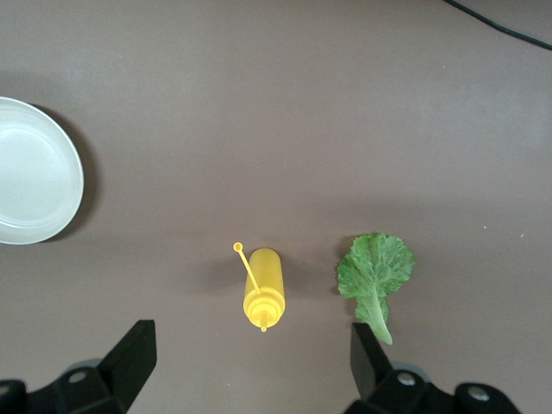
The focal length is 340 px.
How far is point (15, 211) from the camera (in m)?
0.473
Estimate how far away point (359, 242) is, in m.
0.497
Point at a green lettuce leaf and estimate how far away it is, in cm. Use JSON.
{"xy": [378, 263], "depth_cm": 50.2}
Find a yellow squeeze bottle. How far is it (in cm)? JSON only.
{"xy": [265, 299], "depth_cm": 36.5}
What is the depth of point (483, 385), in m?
0.097
